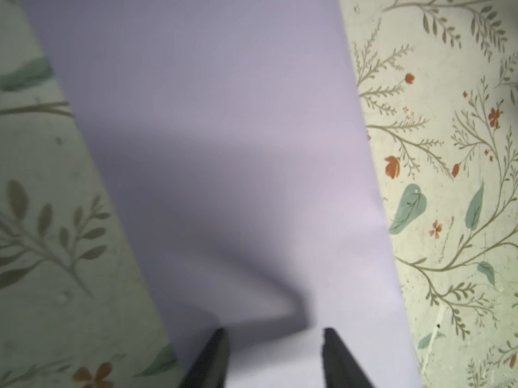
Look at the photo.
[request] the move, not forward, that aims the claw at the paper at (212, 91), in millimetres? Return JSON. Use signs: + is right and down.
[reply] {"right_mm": -24, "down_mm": -85}
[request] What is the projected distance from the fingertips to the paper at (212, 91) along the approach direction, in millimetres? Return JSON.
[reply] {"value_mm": 39}
